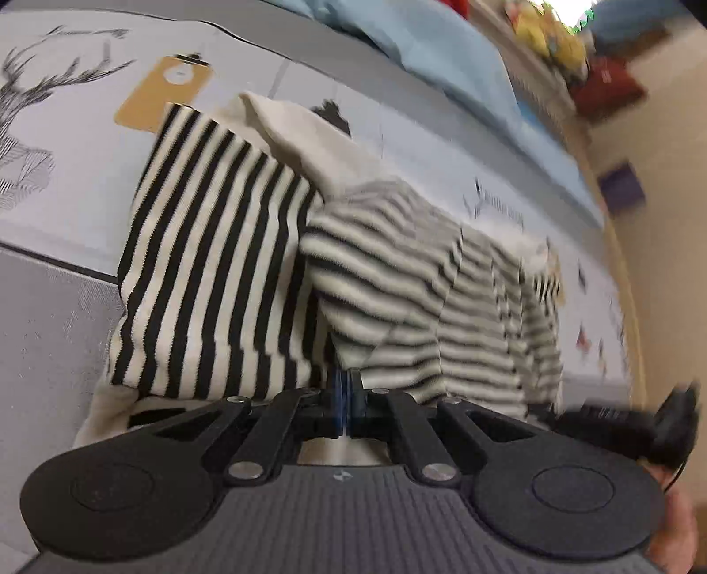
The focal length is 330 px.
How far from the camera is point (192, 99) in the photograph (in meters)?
0.230

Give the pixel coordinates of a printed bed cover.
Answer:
(66, 132)

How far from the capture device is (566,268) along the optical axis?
1.725 ft

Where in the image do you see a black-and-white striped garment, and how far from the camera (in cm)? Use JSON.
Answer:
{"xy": [212, 265], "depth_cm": 18.4}

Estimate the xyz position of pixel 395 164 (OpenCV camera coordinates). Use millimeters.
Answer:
(54, -144, 337)

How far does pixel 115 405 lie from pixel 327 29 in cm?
53.5

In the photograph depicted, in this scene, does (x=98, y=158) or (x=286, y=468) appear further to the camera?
(x=98, y=158)

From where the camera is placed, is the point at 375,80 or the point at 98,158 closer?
the point at 98,158

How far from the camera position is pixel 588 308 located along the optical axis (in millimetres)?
544

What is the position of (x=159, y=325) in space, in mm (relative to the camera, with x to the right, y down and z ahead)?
(-99, 15, 154)

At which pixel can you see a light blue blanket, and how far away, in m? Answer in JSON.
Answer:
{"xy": [442, 49], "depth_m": 0.439}

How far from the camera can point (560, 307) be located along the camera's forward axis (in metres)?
0.458

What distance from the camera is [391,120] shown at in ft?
1.202

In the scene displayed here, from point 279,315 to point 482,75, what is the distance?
57.6 centimetres

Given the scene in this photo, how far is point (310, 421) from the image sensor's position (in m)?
0.098

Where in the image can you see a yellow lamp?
(539, 34)

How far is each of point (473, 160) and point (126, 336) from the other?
0.487 metres

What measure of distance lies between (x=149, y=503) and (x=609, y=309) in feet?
3.050

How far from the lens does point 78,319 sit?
148mm

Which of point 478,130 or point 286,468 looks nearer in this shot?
point 286,468

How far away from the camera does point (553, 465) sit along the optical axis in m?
0.054
